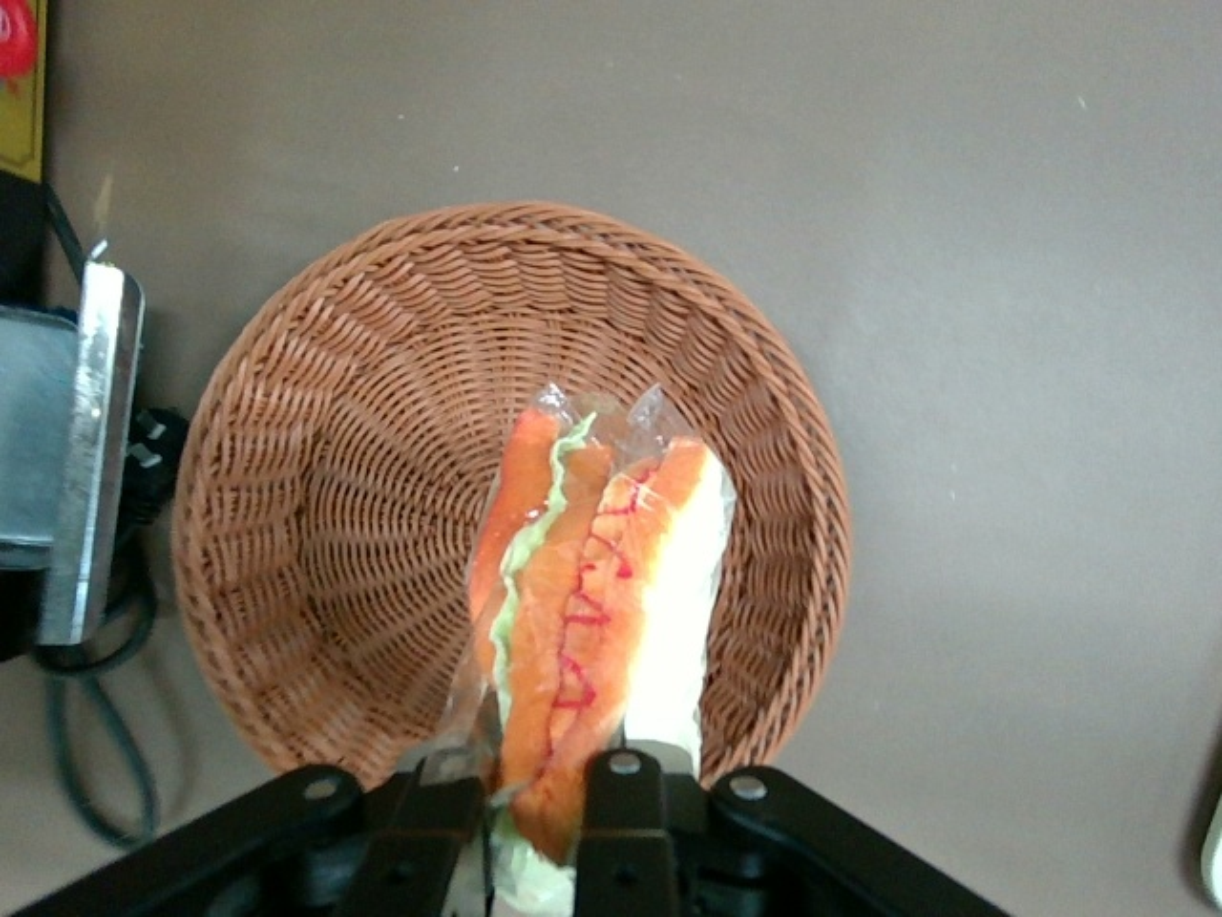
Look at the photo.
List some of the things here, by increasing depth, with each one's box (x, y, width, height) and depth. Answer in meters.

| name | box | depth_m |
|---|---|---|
| silver metal device | [36, 262, 109, 384] | 0.286 |
| brown wicker basket | [174, 203, 676, 582] | 0.357 |

